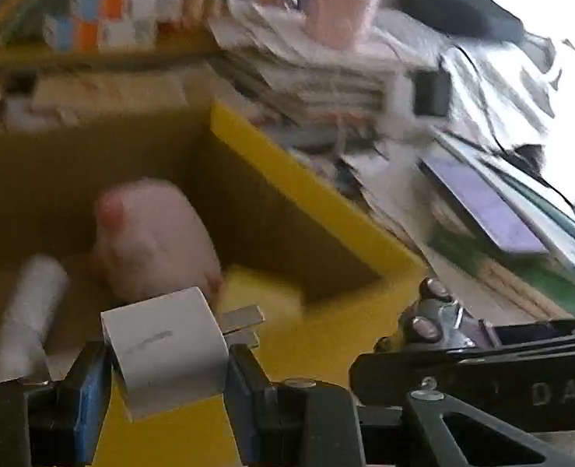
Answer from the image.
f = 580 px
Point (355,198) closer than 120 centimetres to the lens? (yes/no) Yes.
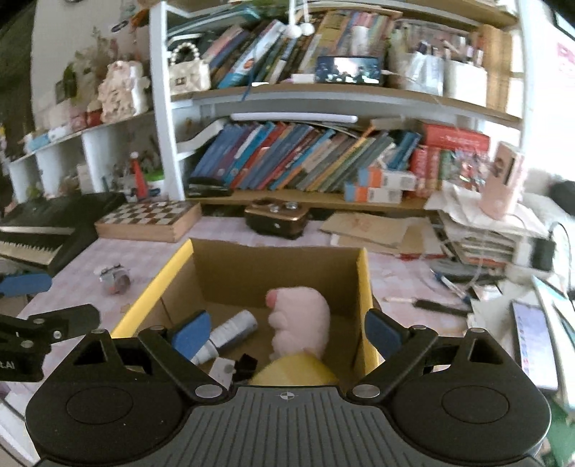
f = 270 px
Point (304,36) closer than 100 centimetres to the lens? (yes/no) Yes.
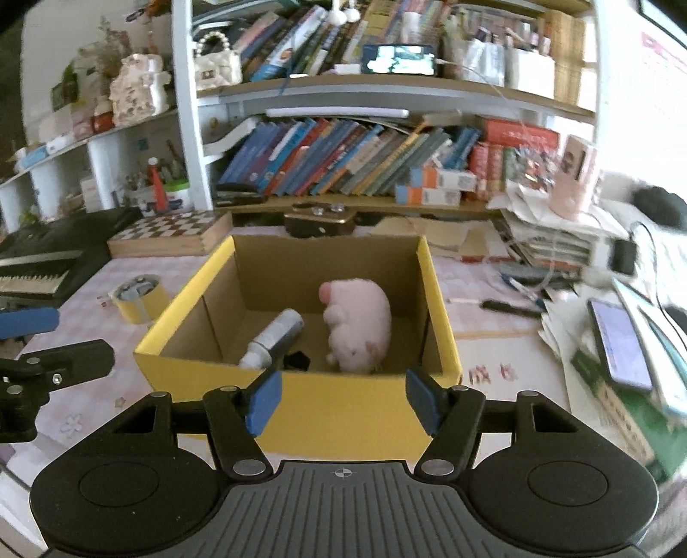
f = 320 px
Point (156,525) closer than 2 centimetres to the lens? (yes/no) No.
